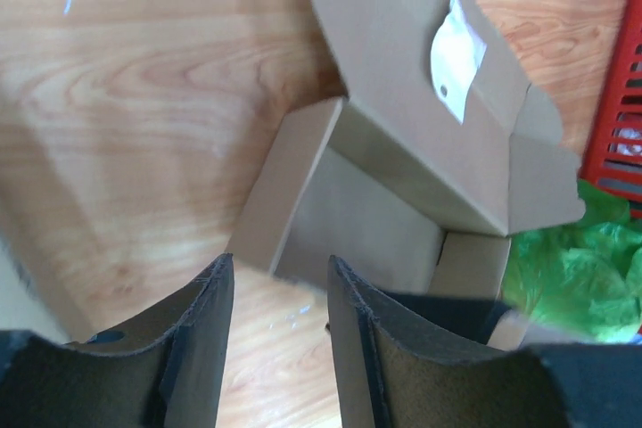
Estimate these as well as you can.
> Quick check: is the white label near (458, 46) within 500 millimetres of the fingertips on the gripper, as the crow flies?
Yes
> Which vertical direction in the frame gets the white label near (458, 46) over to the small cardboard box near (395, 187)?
down
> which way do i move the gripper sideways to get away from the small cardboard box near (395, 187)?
left
